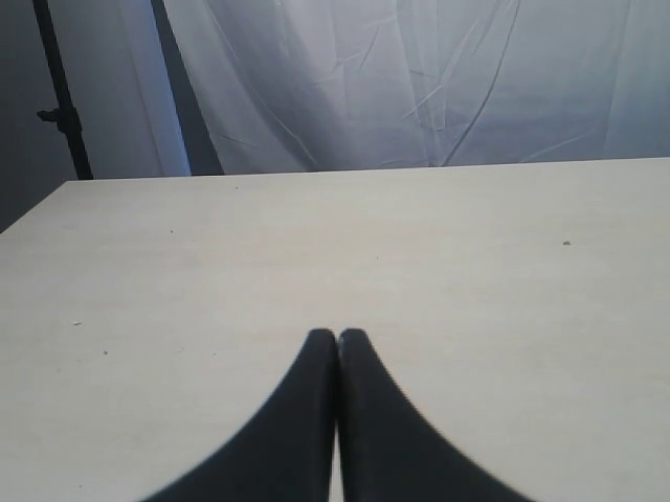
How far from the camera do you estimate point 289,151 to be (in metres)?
0.874

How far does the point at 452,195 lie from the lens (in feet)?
1.979

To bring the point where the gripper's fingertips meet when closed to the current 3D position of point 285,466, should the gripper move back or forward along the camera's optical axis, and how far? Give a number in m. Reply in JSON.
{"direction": "back", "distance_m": 0.054}

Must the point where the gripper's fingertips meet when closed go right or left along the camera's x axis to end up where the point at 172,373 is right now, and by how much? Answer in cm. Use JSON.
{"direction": "left", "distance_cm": 11.8}

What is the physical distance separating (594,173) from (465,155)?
219 millimetres

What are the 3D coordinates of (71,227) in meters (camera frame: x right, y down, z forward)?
(-0.297, 0.000, 0.590)

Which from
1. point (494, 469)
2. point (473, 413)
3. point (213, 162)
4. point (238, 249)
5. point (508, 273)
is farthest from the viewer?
point (213, 162)

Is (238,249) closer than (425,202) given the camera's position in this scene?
Yes

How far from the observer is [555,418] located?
0.323 metres

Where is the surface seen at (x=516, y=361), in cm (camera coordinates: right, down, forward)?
(13.0, 9.5, 36.8)

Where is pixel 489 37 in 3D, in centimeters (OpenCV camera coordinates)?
(21.9, -26.7, 72.8)

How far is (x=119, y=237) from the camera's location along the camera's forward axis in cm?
56.0

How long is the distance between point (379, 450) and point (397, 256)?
1.403 ft

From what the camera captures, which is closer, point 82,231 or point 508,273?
point 508,273

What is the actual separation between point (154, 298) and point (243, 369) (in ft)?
0.429

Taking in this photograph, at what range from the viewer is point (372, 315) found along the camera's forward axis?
1.378 feet

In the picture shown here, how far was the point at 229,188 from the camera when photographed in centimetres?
65.5

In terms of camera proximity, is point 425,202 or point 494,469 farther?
point 425,202

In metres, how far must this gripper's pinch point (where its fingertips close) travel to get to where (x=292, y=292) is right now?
0.337

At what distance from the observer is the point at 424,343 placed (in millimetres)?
388

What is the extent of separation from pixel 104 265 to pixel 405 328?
0.306m

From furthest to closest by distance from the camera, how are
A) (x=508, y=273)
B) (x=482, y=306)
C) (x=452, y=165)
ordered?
(x=452, y=165)
(x=508, y=273)
(x=482, y=306)

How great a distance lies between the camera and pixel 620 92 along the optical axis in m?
0.744

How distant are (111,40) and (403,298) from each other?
26.09 inches

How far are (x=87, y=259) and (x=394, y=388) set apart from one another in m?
0.506

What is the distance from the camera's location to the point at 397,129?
0.809 metres

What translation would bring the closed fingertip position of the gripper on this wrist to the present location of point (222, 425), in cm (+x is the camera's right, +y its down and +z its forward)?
(-7.3, 9.5, 21.4)
